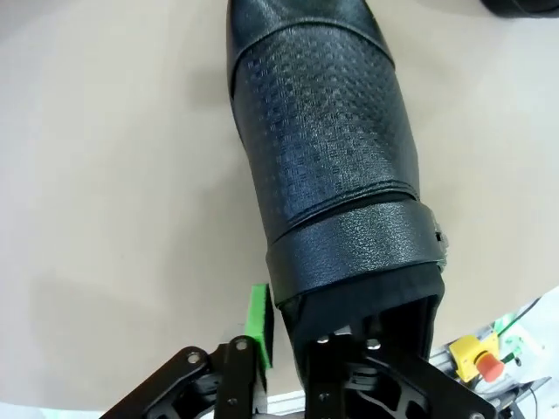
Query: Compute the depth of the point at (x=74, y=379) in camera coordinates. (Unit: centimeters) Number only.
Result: 20.7
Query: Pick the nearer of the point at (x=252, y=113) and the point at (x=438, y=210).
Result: point at (x=252, y=113)
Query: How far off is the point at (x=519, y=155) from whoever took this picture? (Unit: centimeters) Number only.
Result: 20.0
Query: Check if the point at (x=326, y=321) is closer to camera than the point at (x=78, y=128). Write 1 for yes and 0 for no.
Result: 1
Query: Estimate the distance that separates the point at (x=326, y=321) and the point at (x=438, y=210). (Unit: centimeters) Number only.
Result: 14.1
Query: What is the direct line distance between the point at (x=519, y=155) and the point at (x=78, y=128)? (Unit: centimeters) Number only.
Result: 30.8
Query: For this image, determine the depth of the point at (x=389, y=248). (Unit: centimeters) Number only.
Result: 9.9
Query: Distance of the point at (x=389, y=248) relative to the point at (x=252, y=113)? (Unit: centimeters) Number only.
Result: 7.5
